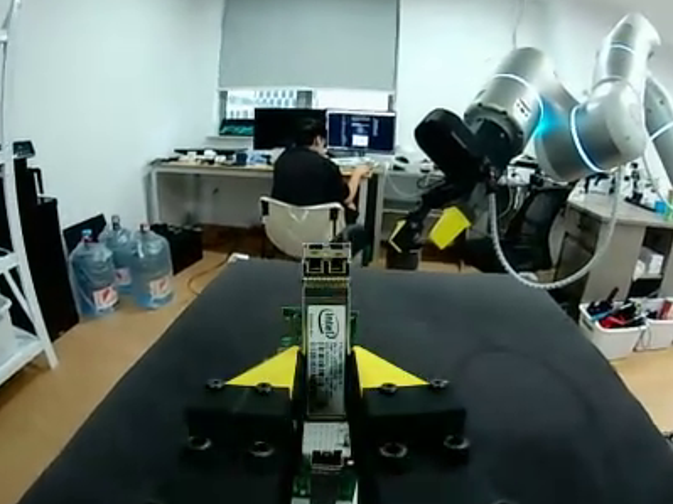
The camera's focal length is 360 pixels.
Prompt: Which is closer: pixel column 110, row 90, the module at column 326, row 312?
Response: The module at column 326, row 312

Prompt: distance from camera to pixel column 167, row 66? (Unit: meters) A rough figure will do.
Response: Approx. 2.42m

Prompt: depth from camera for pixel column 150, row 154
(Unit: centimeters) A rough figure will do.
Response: Approx. 248cm

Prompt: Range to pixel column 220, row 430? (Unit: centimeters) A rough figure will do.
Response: Approx. 7cm

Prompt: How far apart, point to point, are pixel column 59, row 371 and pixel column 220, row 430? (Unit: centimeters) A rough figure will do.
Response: Approx. 175cm

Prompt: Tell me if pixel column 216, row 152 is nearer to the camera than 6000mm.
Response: Yep

